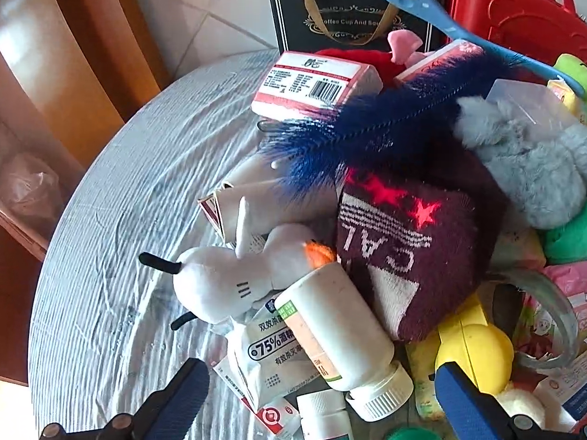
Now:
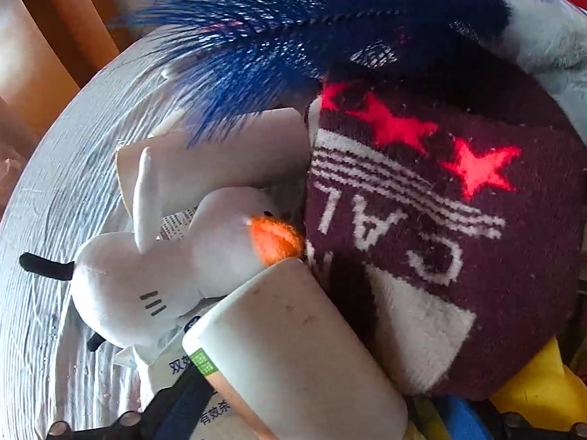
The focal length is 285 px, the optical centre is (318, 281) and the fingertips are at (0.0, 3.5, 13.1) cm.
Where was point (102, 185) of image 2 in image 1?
[172, 211]
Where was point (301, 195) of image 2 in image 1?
[331, 229]
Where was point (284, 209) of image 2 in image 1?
[320, 237]
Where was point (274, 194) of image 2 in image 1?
[312, 228]
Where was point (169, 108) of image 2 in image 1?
[226, 155]
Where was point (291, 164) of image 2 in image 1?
[326, 211]
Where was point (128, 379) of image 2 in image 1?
[204, 349]
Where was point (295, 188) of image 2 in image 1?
[326, 225]
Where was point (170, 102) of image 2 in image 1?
[224, 150]
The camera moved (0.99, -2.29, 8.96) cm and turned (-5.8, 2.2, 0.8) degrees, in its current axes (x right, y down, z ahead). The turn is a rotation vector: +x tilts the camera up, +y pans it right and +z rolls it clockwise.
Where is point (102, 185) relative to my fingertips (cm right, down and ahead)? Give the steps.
Match in image 1: (172, 211)
Lens distortion: too large to triangulate
Estimated depth ≈ 18.7 cm
Right of the camera ≈ -19.2 cm
Down from the camera ≈ -8.4 cm
Offset = (right, down, depth) - fingertips = (-19.2, -8.4, 18.7) - (0.0, 3.5, 13.1) = (-19.2, -11.9, 5.6) cm
Between the fingers? no
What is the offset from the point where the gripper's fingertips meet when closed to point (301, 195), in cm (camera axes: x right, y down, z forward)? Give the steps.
Match in image 1: (331, 229)
Lens distortion: small
With the camera's turn undone = (331, 229) rotated by (5.8, -2.2, -0.8) degrees = (319, 198)
Parallax in x = 319 - 301 = 18 px
Pixels from centre = 319 - 318 = 1 px
Depth = (focal length * move right - pixels from centre * move ahead) / parallax = (285 * 0.99 - 1 * 8.96) / 18 = (282.15 - 8.96) / 18 = 273.19 / 18 = 15.2 cm
Right of the camera = (x - centre x) * depth / focal length = (301 - 318) * 15.2 / 285 = -0.9 cm
Down from the camera = (y - centre y) * depth / focal length = (195 - 281) * 15.2 / 285 = -4.6 cm
Offset = (right, down, depth) - fingertips = (-0.9, -4.6, 15.2) - (0.0, 3.5, 13.1) = (-0.9, -8.1, 2.1) cm
Between the fingers? no
